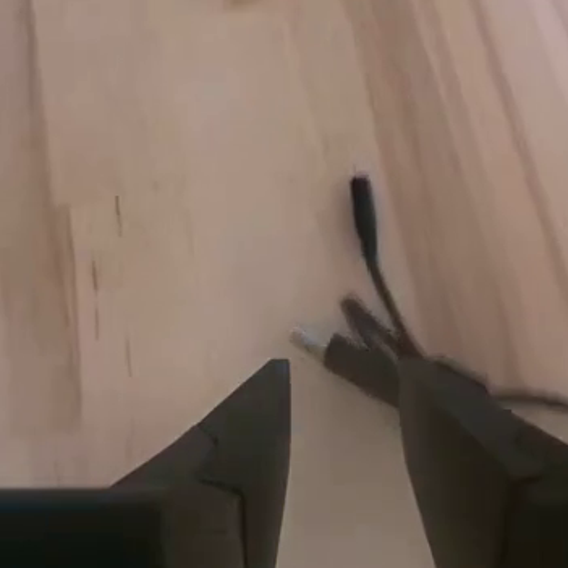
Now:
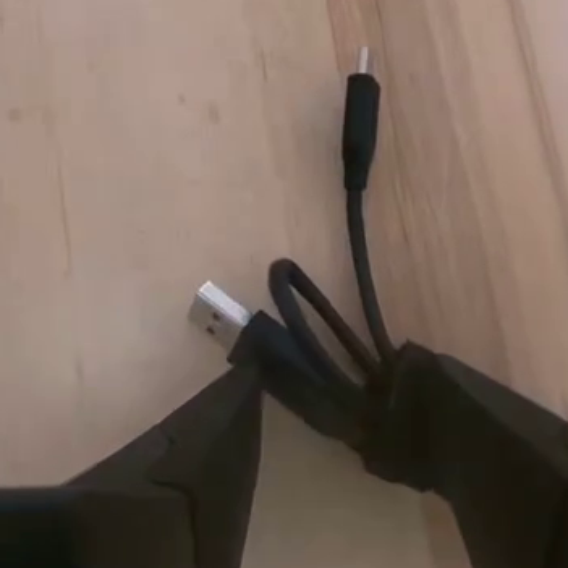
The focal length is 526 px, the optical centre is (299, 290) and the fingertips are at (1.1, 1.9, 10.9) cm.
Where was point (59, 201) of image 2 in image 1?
[189, 247]
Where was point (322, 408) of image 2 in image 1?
[382, 383]
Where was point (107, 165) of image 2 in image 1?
[222, 224]
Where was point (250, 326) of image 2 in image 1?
[330, 345]
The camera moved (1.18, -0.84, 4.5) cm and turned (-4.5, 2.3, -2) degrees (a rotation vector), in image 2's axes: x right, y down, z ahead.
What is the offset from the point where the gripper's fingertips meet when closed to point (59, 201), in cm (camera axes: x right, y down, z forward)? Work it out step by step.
Same point in image 1: (189, 247)
Lens distortion: small
Corrected for the turn = (189, 247) rotated by (4.5, -2.3, 2) degrees = (168, 200)
Shift in x = 168 - 59 = 109 px
Pixels from centre = 168 - 299 = -131 px
Depth = (focal length * move right - pixels from centre * move ahead) / shift = (526 * 1.18 - (-131) * 4.5) / 109 = (620.68 - (-589.5)) / 109 = 1210.18 / 109 = 11.1 cm
Right of the camera = (x - centre x) * depth / focal length = (59 - 299) * 11.1 / 526 = -5.1 cm
Down from the camera = (y - centre y) * depth / focal length = (201 - 290) * 11.1 / 526 = -1.9 cm
From the fingertips = (right, down, depth) - fingertips = (-5.1, -1.9, 11.1) - (1.1, 1.9, 10.9) = (-6.2, -3.8, 0.2) cm
Would closing now pinch that exact spot? no
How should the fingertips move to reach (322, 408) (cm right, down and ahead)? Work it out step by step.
Same point in image 1: (382, 383)
Lens distortion: small
Corrected for the turn = (382, 383) rotated by (4.5, -2.3, 2) degrees = (357, 343)
Shift in y = 343 - 408 = -65 px
Pixels from centre = 343 - 290 = 53 px
Depth = (focal length * move down - pixels from centre * move ahead) / shift = (526 * (-0.84) - 53 * 4.5) / (-65) = (-441.84 - 238.5) / (-65) = -680.34 / (-65) = 10.5 cm
Right of the camera = (x - centre x) * depth / focal length = (322 - 299) * 10.5 / 526 = 0.5 cm
Down from the camera = (y - centre y) * depth / focal length = (408 - 290) * 10.5 / 526 = 2.4 cm
From the fingertips = (right, down, depth) - fingertips = (0.5, 2.4, 10.5) - (1.1, 1.9, 10.9) = (-0.6, 0.5, -0.4) cm
Would closing now pinch that exact spot? yes
